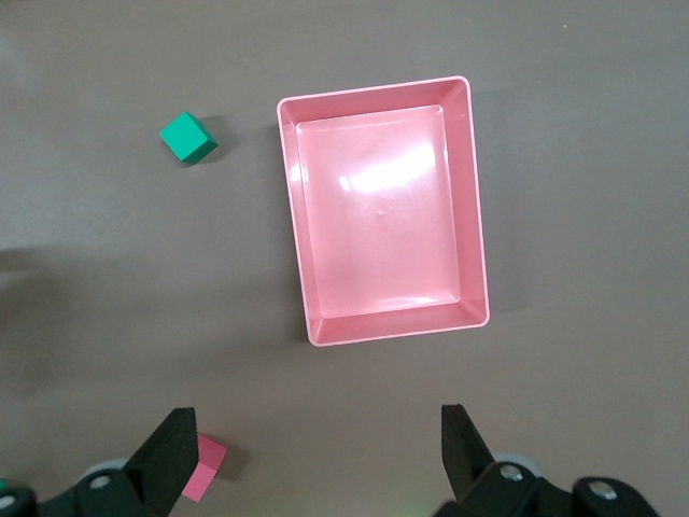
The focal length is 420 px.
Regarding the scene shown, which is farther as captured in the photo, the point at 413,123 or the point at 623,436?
the point at 623,436

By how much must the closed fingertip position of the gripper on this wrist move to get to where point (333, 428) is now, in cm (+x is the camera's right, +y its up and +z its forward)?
(-1.2, -21.1, 50.7)

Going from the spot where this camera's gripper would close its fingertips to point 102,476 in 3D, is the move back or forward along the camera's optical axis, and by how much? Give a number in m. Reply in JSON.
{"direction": "back", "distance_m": 0.059}

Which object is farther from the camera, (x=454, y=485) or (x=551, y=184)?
(x=551, y=184)

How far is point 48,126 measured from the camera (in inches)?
24.12

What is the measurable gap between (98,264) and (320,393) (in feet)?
1.310

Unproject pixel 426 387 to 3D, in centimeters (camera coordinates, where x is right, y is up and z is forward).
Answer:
(12.7, -20.2, 66.1)

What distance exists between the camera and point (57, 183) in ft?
2.045

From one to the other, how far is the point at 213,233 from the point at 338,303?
0.715 feet

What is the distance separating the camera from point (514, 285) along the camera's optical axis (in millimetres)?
639

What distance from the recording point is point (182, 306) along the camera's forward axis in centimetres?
64.7

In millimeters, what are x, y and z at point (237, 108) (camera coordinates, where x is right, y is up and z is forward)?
(-161, 223, 608)

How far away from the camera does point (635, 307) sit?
2.105ft

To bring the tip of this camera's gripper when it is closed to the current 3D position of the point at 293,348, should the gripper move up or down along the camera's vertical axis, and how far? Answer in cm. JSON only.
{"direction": "down", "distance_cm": 7.9}

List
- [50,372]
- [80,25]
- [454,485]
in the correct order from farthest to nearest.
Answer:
[50,372], [80,25], [454,485]

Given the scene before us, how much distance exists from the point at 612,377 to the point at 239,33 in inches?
30.44

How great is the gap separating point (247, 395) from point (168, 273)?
0.754 ft

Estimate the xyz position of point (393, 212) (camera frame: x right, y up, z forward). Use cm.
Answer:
(6.9, 7.1, 62.5)

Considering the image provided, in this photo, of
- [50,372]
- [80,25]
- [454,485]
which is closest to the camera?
[454,485]

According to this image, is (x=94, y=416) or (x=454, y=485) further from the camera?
(x=94, y=416)

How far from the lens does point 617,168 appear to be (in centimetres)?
61.5

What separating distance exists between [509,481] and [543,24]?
0.671m

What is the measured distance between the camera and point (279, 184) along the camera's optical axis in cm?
62.2

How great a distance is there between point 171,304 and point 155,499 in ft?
1.877

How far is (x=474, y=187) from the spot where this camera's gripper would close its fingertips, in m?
0.435

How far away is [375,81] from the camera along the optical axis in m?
0.602

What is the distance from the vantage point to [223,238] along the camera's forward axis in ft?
2.077
